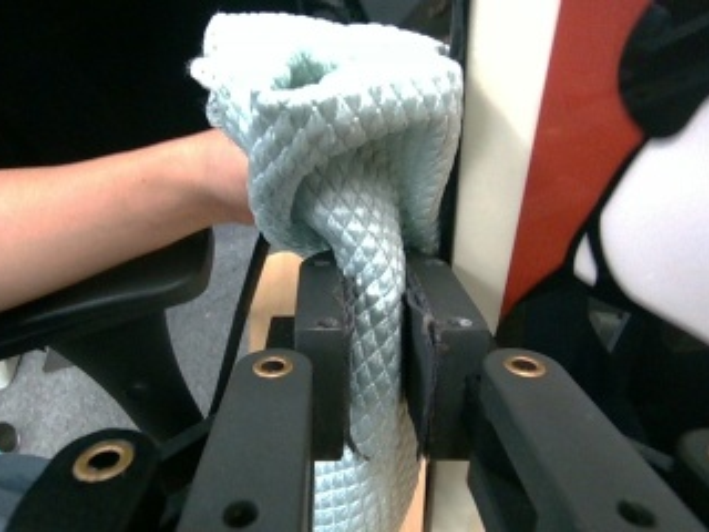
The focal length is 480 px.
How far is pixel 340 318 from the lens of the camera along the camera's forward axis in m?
0.072

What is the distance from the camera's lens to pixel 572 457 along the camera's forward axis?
0.053 meters

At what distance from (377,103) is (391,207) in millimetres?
20

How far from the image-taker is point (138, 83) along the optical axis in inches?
40.21

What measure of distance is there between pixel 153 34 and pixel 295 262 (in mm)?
796

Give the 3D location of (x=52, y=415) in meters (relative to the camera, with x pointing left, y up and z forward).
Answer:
(0.790, -0.391, 1.211)

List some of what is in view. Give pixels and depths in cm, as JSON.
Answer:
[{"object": "chair armrest", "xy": [87, 300], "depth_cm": 29.1}, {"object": "cloth", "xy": [351, 134], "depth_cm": 7.7}]

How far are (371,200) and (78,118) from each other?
1200 mm

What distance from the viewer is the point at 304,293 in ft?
0.260

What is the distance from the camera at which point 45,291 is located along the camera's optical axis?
0.948ft

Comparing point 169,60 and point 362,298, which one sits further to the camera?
point 169,60

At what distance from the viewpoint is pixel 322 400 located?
7.4 cm

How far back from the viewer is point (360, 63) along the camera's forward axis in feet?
0.252

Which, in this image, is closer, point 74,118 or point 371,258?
point 371,258

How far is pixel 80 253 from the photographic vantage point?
275mm

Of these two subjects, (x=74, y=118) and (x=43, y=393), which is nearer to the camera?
(x=74, y=118)

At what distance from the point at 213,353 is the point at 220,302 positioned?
16.3cm

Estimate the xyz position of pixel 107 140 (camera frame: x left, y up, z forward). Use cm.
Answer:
(58.6, 29.7, 110.8)
